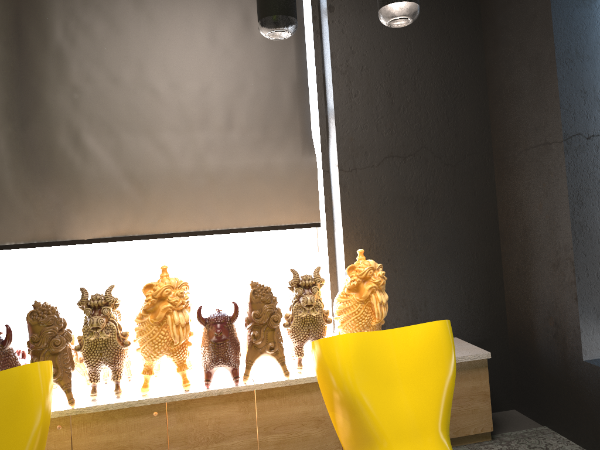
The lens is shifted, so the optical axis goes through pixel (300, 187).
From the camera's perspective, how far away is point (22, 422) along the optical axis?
1931 mm

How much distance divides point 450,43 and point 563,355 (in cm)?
209

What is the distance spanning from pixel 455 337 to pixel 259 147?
180 cm

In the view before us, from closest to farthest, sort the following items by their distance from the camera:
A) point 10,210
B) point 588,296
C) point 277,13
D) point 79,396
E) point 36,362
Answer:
point 277,13, point 36,362, point 79,396, point 588,296, point 10,210

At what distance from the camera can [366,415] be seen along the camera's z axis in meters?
2.08

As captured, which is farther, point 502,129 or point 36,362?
point 502,129

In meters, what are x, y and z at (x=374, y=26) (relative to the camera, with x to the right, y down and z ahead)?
(0.49, -1.07, 3.43)

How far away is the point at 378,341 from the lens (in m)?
2.23

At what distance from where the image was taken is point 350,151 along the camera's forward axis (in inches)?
131

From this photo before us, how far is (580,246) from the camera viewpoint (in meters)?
2.87

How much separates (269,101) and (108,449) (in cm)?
222

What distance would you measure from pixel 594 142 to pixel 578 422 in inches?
61.8

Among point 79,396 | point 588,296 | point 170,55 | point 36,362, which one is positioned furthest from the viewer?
point 170,55

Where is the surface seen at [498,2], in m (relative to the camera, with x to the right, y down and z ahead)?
(1.30, -1.22, 3.40)

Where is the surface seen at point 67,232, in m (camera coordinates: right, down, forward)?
(-1.42, 0.28, 3.16)

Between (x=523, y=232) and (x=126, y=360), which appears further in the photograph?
(x=523, y=232)

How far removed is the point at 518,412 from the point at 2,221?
137 inches

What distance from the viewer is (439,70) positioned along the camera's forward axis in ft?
11.5

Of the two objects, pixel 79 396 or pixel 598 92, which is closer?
pixel 79 396

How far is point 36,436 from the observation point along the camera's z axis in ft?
6.38

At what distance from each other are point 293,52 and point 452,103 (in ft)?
3.71

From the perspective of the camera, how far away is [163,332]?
8.49ft

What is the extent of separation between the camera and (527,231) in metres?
3.24
